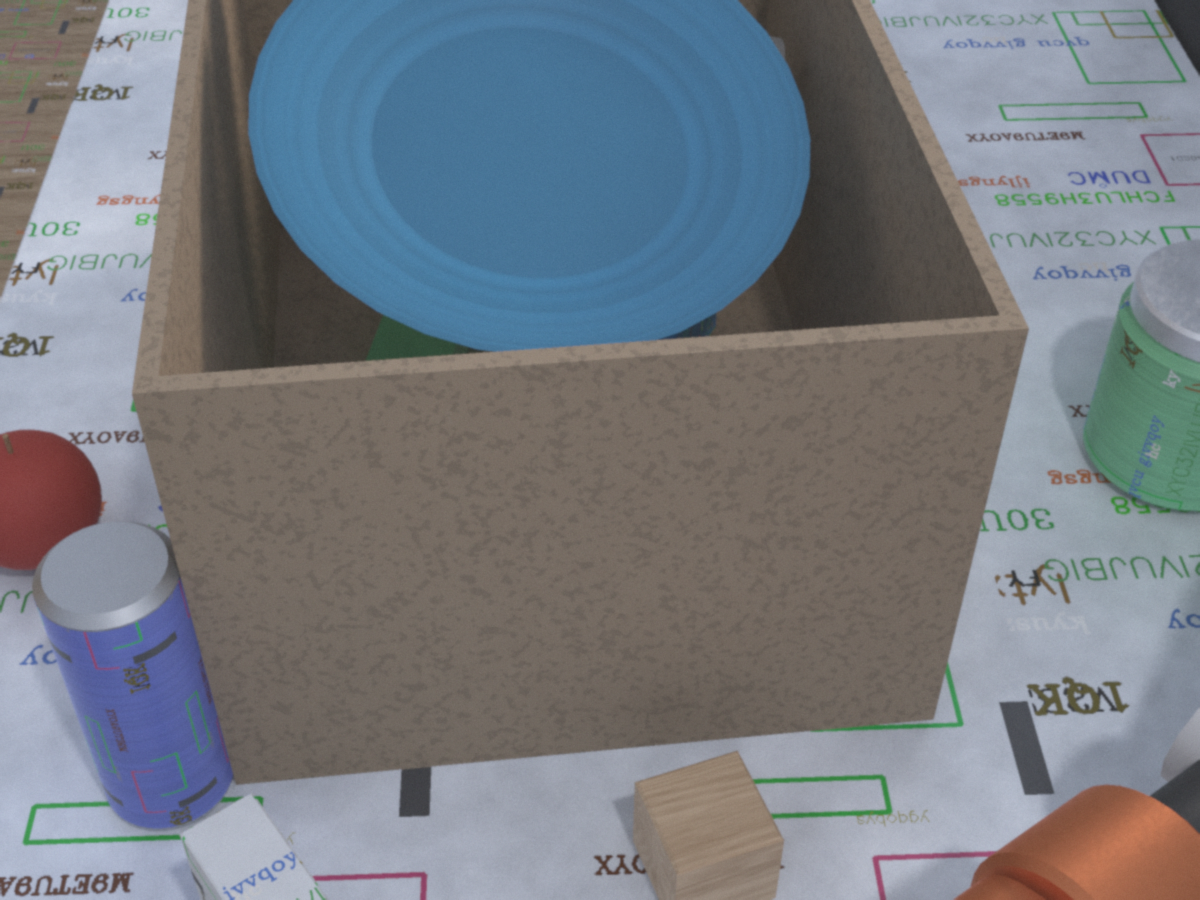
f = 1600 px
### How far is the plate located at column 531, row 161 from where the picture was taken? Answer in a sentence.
Looking through the camera, the plate located at column 531, row 161 is about 69.4 cm away.

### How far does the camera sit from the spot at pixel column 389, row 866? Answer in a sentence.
Seen from the camera, the spot at pixel column 389, row 866 lies at a depth of 64.4 cm.

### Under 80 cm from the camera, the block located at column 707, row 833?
Yes

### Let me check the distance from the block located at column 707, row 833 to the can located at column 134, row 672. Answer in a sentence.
Taking depth into account, the block located at column 707, row 833 and the can located at column 134, row 672 are 22.1 cm apart.

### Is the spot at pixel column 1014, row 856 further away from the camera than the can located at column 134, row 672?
No

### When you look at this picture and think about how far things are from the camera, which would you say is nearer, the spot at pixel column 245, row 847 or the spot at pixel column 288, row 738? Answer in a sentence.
Out of the spot at pixel column 245, row 847 and the spot at pixel column 288, row 738, closest to the camera is the spot at pixel column 245, row 847.

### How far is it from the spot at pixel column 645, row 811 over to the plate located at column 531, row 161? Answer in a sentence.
The spot at pixel column 645, row 811 and the plate located at column 531, row 161 sit about 27.9 cm from each other.

